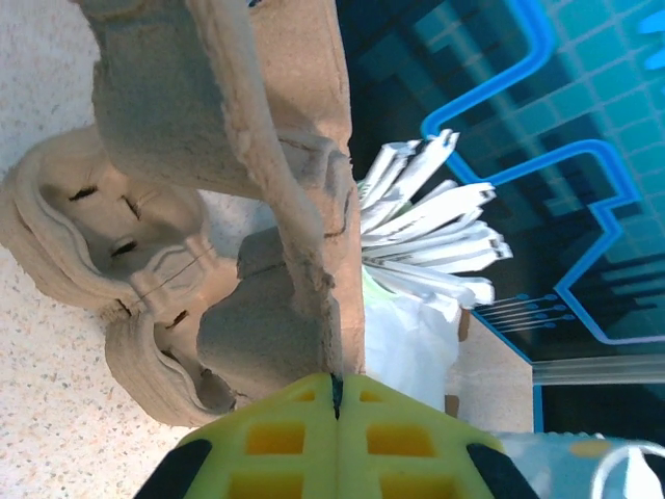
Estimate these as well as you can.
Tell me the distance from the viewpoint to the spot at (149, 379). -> 0.247 m
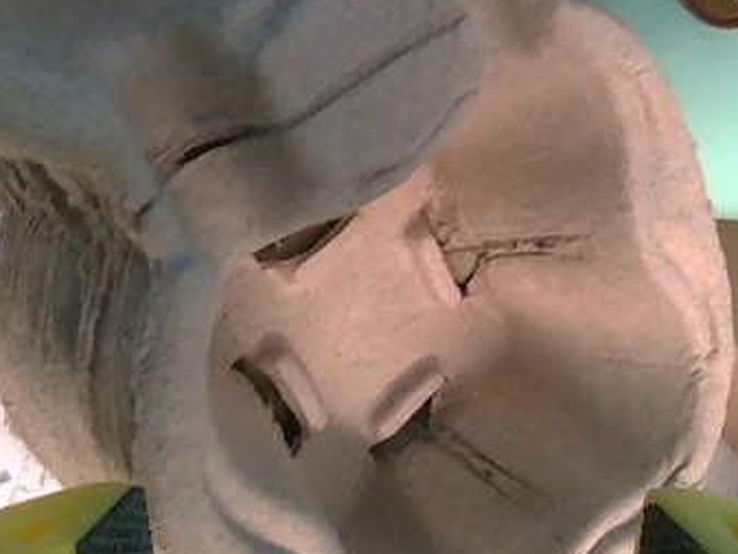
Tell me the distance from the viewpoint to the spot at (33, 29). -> 0.089 m
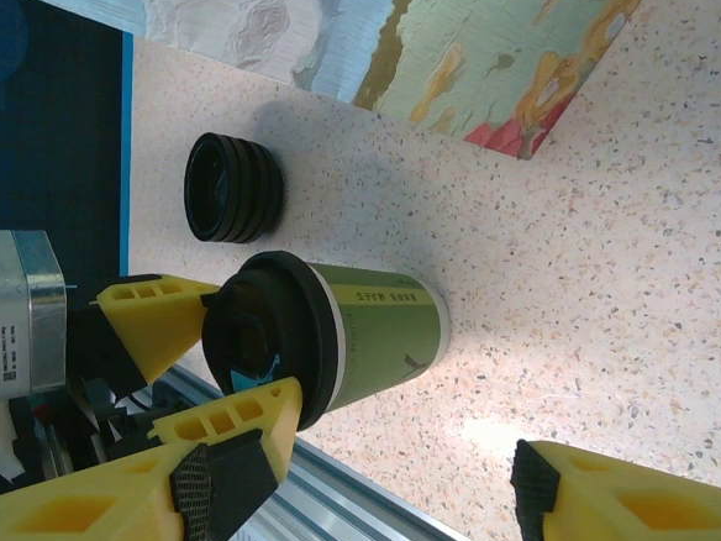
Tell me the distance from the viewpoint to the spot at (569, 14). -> 0.195 m
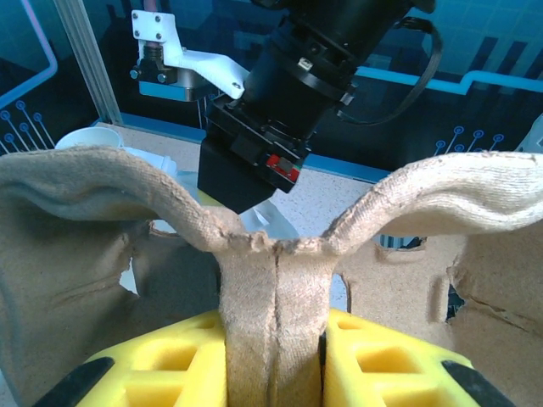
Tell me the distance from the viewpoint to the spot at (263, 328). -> 0.065 m
